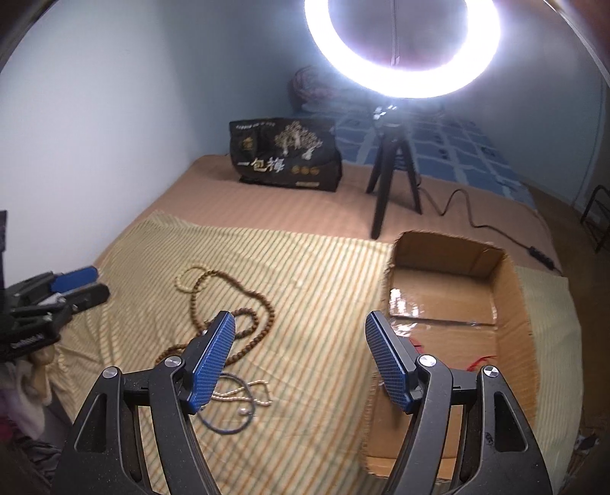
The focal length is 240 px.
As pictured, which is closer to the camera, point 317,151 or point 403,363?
point 403,363

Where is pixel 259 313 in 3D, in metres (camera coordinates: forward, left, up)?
(0.283, 0.051, -0.075)

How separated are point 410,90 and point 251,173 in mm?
366

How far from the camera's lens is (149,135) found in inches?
18.04

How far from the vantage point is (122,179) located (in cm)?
42.9

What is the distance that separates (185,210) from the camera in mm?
467

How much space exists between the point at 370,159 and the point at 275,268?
1.426ft

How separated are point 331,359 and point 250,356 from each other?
0.090m

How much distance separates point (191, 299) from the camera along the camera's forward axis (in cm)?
30.1

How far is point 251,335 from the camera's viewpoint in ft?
0.858

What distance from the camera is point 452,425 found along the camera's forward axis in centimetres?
15.0

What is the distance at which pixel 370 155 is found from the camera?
59.9 centimetres

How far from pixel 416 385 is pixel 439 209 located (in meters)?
0.418

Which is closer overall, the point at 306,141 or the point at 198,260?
the point at 198,260

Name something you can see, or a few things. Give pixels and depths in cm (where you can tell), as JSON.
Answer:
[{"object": "cable", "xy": [484, 225]}, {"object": "cardboard box", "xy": [511, 305]}, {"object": "pearl strand", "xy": [239, 398]}, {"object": "beads", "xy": [247, 312], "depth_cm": 28.2}]

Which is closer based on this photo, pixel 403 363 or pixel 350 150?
pixel 403 363

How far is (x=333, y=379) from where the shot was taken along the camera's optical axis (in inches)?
8.50

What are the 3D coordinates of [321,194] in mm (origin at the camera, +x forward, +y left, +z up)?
(457, -41, 118)
